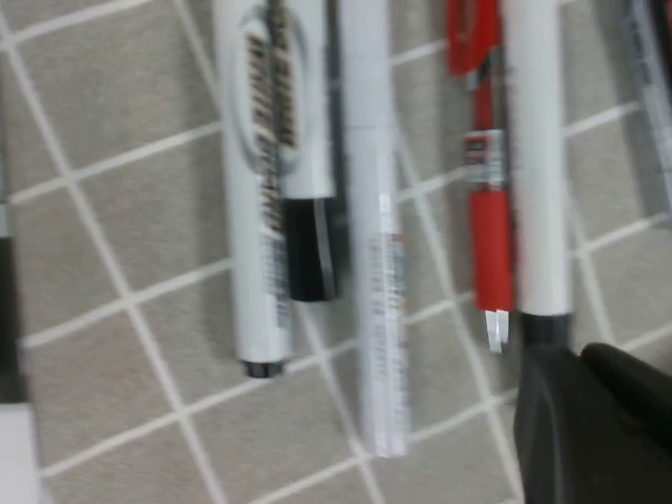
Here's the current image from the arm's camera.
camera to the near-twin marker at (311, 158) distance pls Close to 18.4 cm.
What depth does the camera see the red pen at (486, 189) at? Maybe 19.9 cm.
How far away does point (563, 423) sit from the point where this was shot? Maybe 8.4 cm.
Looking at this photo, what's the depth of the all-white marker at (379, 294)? Looks like 19.5 cm.
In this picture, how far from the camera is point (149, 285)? Roughly 19.5 cm from the viewpoint.
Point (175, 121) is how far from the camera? Around 18.9 cm.
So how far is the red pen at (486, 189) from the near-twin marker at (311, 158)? Around 5.7 cm.
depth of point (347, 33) Approximately 18.6 cm.
